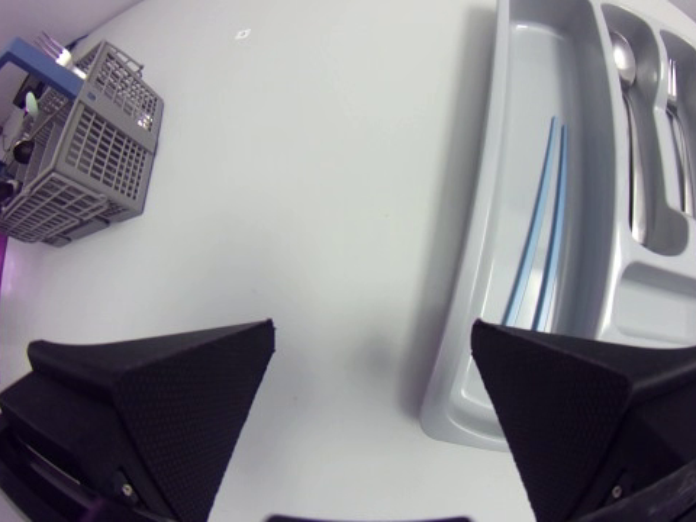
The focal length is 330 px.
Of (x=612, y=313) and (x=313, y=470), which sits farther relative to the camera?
(x=313, y=470)

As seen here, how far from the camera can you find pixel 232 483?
20.6 cm

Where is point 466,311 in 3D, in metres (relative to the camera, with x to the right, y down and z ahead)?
(0.058, 0.025, 0.156)

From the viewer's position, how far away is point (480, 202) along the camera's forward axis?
15.8 cm

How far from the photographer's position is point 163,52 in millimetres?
344

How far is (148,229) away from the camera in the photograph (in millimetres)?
272

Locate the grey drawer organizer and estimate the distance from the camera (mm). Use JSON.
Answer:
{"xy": [508, 218], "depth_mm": 194}

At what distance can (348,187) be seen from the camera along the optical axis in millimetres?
228

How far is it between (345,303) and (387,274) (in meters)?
0.033

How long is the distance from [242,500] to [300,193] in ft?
0.814

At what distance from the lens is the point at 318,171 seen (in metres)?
0.237

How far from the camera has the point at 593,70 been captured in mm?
164

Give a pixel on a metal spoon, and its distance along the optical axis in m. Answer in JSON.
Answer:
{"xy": [627, 65], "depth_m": 0.170}

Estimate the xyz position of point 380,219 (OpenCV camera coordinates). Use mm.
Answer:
(22, -28, 218)

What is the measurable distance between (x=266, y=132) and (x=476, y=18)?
228 millimetres

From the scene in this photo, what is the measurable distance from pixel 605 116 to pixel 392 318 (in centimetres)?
19.7

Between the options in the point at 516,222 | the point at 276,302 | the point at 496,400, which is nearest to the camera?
the point at 496,400

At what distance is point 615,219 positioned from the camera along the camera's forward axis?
136 mm

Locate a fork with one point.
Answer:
(673,87)
